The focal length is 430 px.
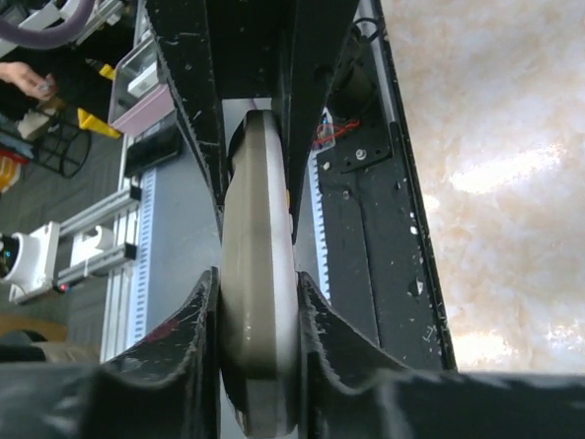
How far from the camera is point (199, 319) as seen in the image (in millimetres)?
97

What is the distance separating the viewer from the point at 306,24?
0.477 ft

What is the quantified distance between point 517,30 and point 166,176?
1.929 ft

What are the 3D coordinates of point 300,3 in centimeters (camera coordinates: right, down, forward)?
(0.2, -7.0, 13.9)

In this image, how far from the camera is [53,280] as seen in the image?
0.86 metres

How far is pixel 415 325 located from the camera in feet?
1.46

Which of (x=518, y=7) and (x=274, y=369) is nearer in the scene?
(x=274, y=369)

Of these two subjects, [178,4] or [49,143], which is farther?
[49,143]

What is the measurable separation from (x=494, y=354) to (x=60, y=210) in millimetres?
2852

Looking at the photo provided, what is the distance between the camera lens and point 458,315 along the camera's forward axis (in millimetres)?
425

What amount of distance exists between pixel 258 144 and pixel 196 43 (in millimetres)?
42

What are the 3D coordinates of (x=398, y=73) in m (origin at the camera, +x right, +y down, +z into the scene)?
(0.135, -0.188, 0.555)

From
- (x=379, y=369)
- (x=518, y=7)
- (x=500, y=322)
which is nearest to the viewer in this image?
(x=379, y=369)

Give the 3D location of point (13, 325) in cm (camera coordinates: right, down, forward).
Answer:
(-138.6, 52.4, 203.8)

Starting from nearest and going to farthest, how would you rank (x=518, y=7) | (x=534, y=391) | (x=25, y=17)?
1. (x=534, y=391)
2. (x=518, y=7)
3. (x=25, y=17)

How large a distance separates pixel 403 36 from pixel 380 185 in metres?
0.21

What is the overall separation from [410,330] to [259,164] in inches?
13.63

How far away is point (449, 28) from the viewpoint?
1.733 ft

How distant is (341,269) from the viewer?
50.8cm

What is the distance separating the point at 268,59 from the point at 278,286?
0.11 metres

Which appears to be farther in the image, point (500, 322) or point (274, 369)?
point (500, 322)

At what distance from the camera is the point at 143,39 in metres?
0.92

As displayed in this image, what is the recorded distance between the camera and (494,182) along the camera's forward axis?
442 millimetres
